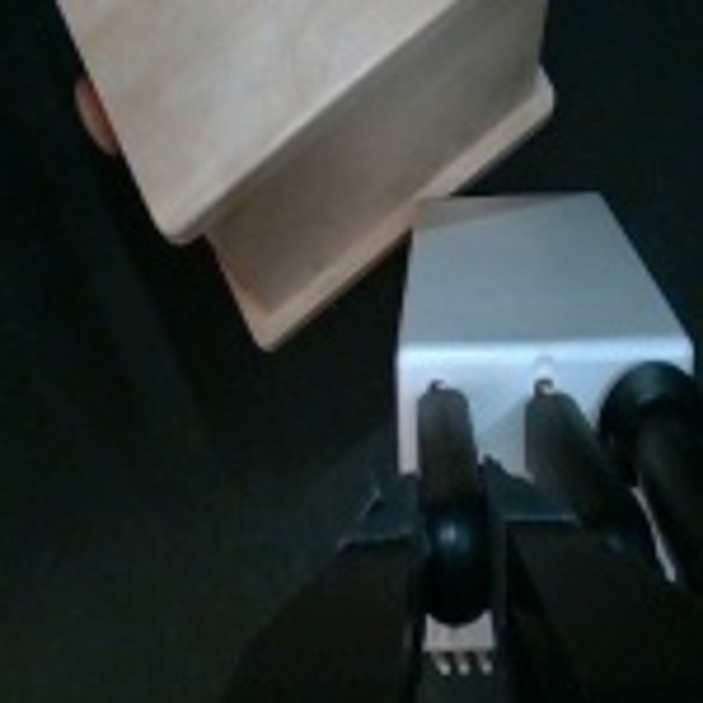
depth at the surface at (49, 199) ... 364 mm.
depth at the surface at (442, 86) ... 267 mm.
depth at the surface at (367, 67) ... 221 mm.
depth at the surface at (203, 564) ... 315 mm.
depth at the surface at (105, 367) ... 341 mm.
